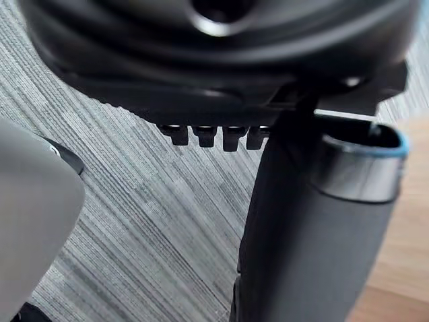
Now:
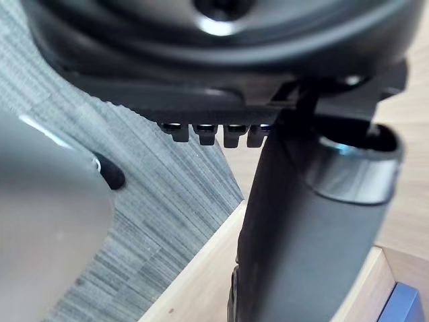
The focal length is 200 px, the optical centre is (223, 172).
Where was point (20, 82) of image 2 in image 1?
[138, 163]
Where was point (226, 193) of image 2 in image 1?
hidden
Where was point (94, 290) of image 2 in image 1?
out of view
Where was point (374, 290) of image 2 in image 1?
out of view
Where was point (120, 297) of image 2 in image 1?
out of view
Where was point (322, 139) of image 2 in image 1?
on the gripper
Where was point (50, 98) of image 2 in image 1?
[157, 175]
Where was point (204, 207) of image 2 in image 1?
hidden
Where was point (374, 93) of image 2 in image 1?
on the gripper
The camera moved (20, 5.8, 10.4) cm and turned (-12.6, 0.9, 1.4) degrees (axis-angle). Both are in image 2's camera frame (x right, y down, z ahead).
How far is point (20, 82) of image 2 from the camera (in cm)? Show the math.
In image 1: (138, 163)
Lens distortion: too large to triangulate
Depth ≈ 43.2 cm
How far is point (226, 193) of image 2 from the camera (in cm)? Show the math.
In image 1: hidden, so can't triangulate
Depth ≈ 72.1 cm
